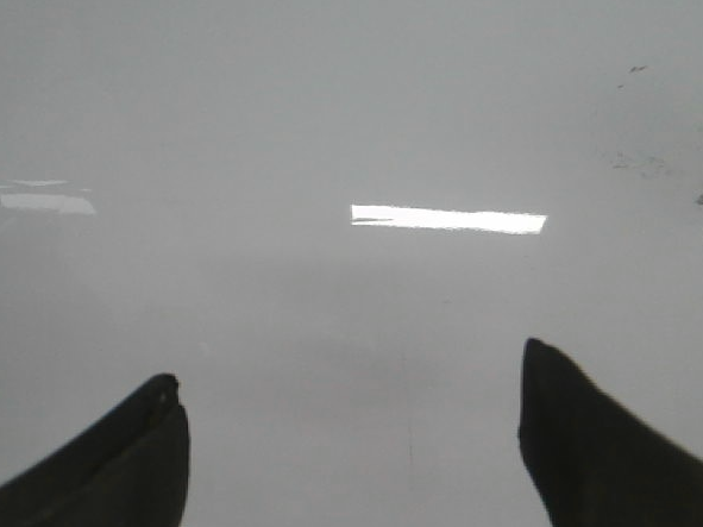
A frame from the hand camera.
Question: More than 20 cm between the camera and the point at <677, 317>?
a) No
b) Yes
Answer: b)

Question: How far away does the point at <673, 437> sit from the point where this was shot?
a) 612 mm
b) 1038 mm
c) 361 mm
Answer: c)

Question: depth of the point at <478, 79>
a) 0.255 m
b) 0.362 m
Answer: b)

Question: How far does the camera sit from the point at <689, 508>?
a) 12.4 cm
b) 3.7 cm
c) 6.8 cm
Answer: c)

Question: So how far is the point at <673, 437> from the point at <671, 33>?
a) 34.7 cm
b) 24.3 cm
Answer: b)

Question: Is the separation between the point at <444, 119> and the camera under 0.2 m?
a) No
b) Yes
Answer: a)

